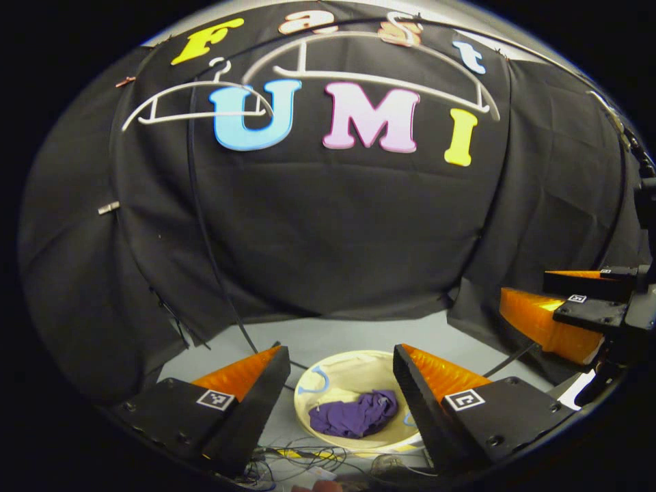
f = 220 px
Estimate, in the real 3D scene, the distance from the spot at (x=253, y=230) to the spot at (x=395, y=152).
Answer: ~25.3 inches
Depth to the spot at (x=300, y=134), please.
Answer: ~25.6 inches
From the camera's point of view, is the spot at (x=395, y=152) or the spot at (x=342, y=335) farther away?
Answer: the spot at (x=342, y=335)
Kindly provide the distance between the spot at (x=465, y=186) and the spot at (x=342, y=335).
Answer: ~44.3 inches
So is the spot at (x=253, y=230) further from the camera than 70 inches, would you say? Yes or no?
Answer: no
